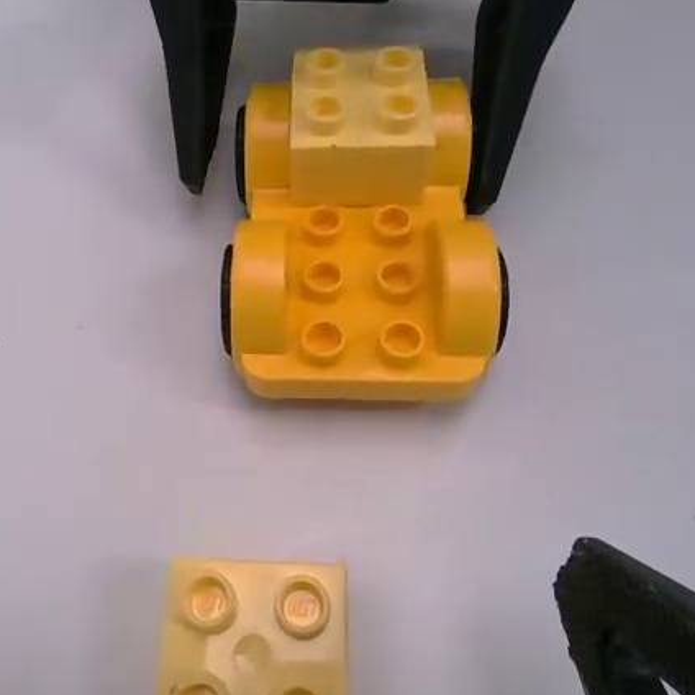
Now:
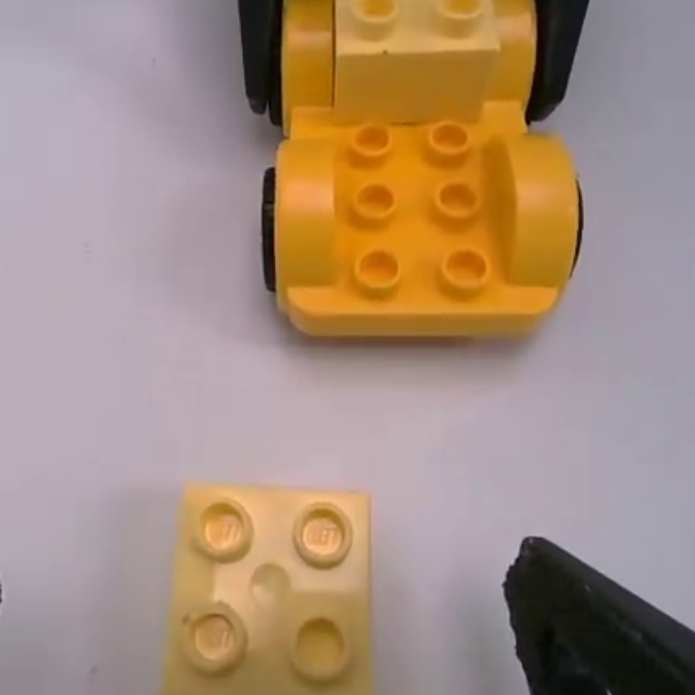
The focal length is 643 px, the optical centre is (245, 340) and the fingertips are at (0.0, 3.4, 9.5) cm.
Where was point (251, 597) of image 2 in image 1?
[235, 667]
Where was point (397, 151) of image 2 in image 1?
[346, 231]
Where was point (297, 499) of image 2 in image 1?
[278, 572]
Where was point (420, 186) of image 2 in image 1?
[365, 263]
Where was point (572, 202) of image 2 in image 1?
[496, 281]
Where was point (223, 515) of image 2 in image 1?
[209, 588]
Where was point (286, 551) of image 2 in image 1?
[267, 623]
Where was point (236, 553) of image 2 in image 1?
[221, 624]
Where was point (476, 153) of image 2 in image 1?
[416, 234]
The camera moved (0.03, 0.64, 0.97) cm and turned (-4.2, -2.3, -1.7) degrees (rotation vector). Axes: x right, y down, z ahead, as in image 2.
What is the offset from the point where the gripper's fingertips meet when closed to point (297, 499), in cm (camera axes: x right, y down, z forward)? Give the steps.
In image 1: (278, 572)
Lens distortion: small
Corrected for the turn = (278, 572) rotated by (4.2, 2.3, 1.7) degrees = (297, 522)
Shift in y = 522 - 499 = 23 px
Pixels from centre = 522 - 340 = 182 px
Depth = (focal length * move down - pixels from centre * move ahead) / shift = (643 * 0.64 - 182 * 0.97) / 23 = (411.52 - 176.54) / 23 = 234.98 / 23 = 10.2 cm
Right of the camera = (x - centre x) * depth / focal length = (297 - 245) * 10.2 / 643 = 0.8 cm
Down from the camera = (y - centre y) * depth / focal length = (499 - 340) * 10.2 / 643 = 2.5 cm
Offset = (right, down, depth) - fingertips = (0.8, 2.5, 10.2) - (0.0, 3.4, 9.5) = (0.8, -0.9, 0.7) cm
Between the fingers? maybe
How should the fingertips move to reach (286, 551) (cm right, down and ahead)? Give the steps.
In image 1: (267, 623)
Lens distortion: small, but the point shifts too little to triangulate reliably
Depth by eye: about 10.2 cm
Right of the camera = (x - centre x) * depth / focal length = (286 - 245) * 10.2 / 643 = 0.7 cm
Down from the camera = (y - centre y) * depth / focal length = (551 - 340) * 10.2 / 643 = 3.3 cm
Offset = (right, down, depth) - fingertips = (0.7, 3.3, 10.2) - (0.0, 3.4, 9.5) = (0.7, -0.1, 0.7) cm
Between the fingers? maybe
